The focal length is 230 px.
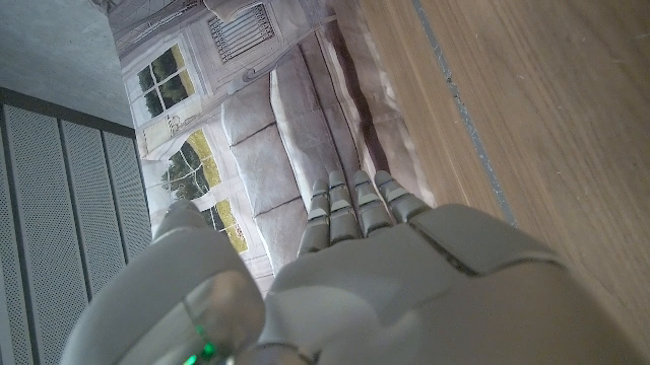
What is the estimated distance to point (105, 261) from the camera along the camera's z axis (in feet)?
3.755

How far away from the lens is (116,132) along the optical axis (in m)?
1.397

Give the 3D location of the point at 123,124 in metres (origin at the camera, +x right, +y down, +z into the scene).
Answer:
(-1.271, -0.383, 1.461)

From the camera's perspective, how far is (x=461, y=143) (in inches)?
13.02

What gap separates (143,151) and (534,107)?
95.9 cm

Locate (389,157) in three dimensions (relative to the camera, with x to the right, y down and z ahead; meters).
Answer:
(0.173, -0.071, 0.563)

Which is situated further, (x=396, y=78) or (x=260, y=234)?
(x=260, y=234)

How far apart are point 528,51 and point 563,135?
0.221 ft

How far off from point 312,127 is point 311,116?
2.7 centimetres

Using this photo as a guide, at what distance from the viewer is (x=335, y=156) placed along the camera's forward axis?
1.837 ft

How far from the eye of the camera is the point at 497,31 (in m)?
0.206

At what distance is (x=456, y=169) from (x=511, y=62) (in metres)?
0.200

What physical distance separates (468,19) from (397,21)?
0.217 meters

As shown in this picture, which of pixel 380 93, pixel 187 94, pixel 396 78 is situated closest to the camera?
pixel 396 78

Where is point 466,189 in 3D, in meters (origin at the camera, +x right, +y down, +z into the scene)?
(0.235, 0.001, 0.363)

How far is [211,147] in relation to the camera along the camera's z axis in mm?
624

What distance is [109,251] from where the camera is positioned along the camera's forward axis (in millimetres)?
1171

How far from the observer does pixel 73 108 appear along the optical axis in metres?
1.239

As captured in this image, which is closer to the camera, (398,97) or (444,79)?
(444,79)

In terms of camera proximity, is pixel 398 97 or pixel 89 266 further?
pixel 89 266

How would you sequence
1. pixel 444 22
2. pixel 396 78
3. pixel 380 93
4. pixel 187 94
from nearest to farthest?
pixel 444 22
pixel 396 78
pixel 380 93
pixel 187 94

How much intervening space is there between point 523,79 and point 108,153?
5.916 ft

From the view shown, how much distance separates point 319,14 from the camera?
0.621 metres
